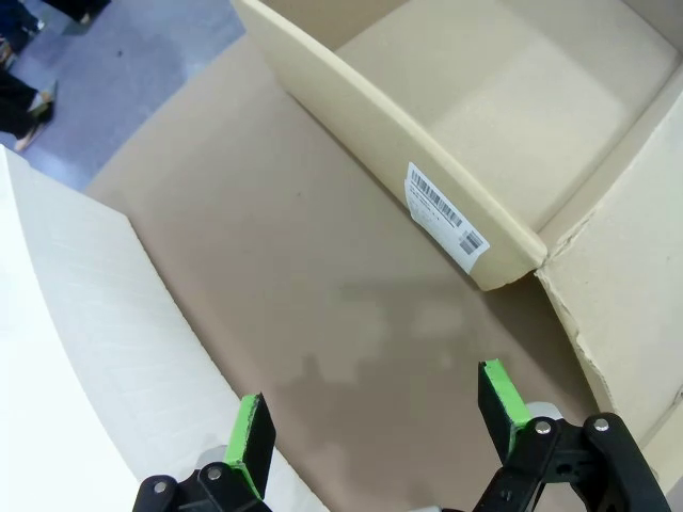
Prompt: Determine whether the spot at pixel 285,272 or the spot at pixel 245,448 is closer to the camera.
Response: the spot at pixel 245,448

Prompt: The spot at pixel 285,272 to the spot at pixel 30,221, how far, in centimetres? Round it.
Response: 17 cm

Prompt: Depth to the spot at pixel 478,340, please. Give it in centimetres. Round it.
Response: 23 cm

Prompt: Depth ordering question: the spot at pixel 408,430 in front of the spot at pixel 117,187 relative to the camera? (Y/N)
Response: Y

Prompt: Guess how far the spot at pixel 30,221 is from the lens. Give it in centimetres. Round it.
Response: 15 cm

Prompt: Please estimate how far the spot at pixel 478,340 lies from the spot at pixel 236,362. Give it in centimetres. Round it.
Response: 17 cm

